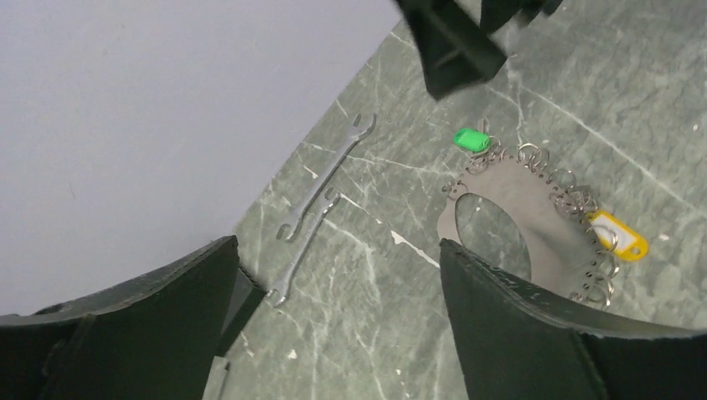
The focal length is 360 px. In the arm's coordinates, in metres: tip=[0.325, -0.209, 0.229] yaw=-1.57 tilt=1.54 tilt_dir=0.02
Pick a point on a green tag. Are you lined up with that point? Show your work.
Green tag: pixel (472, 139)
Where the gripper would land if lowered vertically: (492, 357)
Error right in the picture ≈ 0.032 m (measured in the arm's xy plane; from this camera angle, the point appears left of the landing spot)
Error up in the picture ≈ 0.224 m
Picture right, in the arm's axes = (cos(yaw), sin(yaw)) = (cos(-1.57), sin(-1.57)) = (0.001, -1.000)
Picture up, in the arm's axes = (-sin(yaw), cos(yaw)) = (1.000, 0.001)
Move = error right × picture right + error up × picture up = 0.032 × (0.001, -1.000) + 0.224 × (1.000, 0.001) = (0.224, -0.032) m
New position = tip + move = (0.325, -0.209) + (0.224, -0.032) = (0.549, -0.241) m
Distance to move = √(0.224² + (-0.032)²) = 0.226 m
Lined up (within 0.02 m)? 0.226 ≥ 0.02, so no
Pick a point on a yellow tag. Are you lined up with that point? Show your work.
Yellow tag: pixel (612, 231)
Where the gripper would land if lowered vertically: (492, 357)
Error right in the picture ≈ 0.115 m
Error up in the picture ≈ 0.078 m
Picture right, in the arm's axes = (cos(yaw), sin(yaw)) = (cos(-1.57), sin(-1.57)) = (0.001, -1.000)
Picture up, in the arm's axes = (-sin(yaw), cos(yaw)) = (1.000, 0.001)
Move = error right × picture right + error up × picture up = 0.115 × (0.001, -1.000) + 0.078 × (1.000, 0.001) = (0.078, -0.115) m
New position = tip + move = (0.325, -0.209) + (0.078, -0.115) = (0.403, -0.324) m
Distance to move = √(0.078² + (-0.115)²) = 0.139 m
Lined up (within 0.02 m)? 0.139 ≥ 0.02, so no
